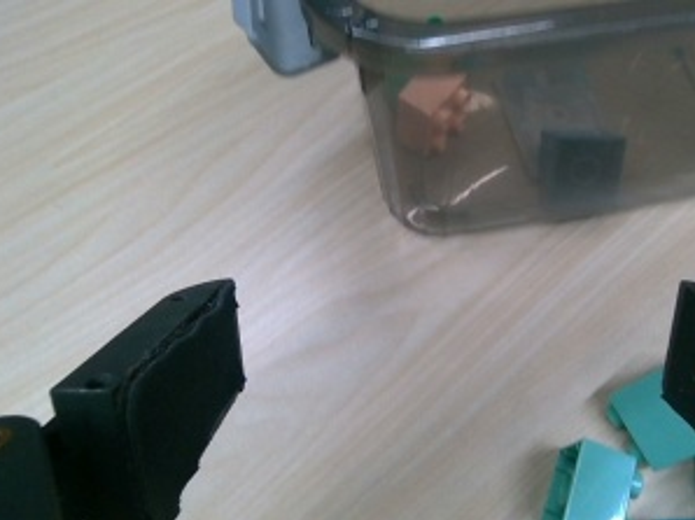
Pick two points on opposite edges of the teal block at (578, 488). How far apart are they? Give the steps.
True size ≈ 2.5 cm
Opposite edges: (552, 480), (625, 504)
Apparent size = √((625 - 552)² + (504 - 480)²) = 77 px
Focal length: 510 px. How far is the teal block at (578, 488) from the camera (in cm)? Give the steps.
Distance from the camera = focal length · true size / apparent size = 510 · 2.5 / 77 = 16.6 cm
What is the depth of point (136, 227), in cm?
25.0
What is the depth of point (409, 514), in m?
0.20
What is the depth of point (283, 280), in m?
0.24
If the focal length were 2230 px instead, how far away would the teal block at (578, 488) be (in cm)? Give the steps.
Distance from the camera = focal length · true size / apparent size = 2230 · 2.5 / 77 = 72.4 cm
